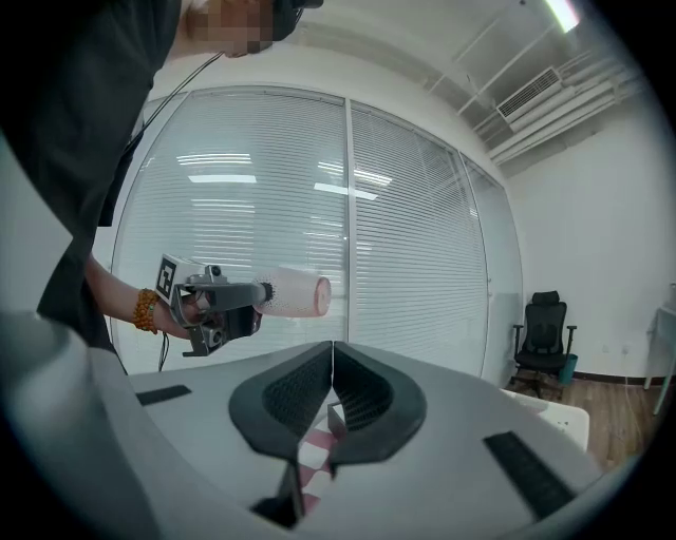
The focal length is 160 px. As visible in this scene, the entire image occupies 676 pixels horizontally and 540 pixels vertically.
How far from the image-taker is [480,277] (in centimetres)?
89.5

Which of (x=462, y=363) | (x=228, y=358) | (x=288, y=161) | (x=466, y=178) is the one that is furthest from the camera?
(x=466, y=178)

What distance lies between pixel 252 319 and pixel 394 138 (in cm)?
121.4

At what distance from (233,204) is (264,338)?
0.524 m

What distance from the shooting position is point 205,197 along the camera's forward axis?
51.0 cm

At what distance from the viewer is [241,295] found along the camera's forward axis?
0.564 ft

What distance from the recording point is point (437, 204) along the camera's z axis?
85.2cm

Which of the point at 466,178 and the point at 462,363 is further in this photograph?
the point at 466,178

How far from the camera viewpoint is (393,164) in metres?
0.795

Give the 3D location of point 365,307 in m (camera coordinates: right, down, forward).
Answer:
(0.119, 0.172, 0.632)

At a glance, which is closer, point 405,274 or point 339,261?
point 339,261

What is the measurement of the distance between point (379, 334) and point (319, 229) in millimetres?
506

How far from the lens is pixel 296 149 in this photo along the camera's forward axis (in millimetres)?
643

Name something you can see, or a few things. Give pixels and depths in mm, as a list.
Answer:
- cup (296, 296): 192 mm

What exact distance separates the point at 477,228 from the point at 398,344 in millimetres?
1066

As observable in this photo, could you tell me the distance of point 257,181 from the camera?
1.892 ft

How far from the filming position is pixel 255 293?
0.178 meters

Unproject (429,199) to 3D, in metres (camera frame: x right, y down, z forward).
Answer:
(0.552, -0.391, 0.834)
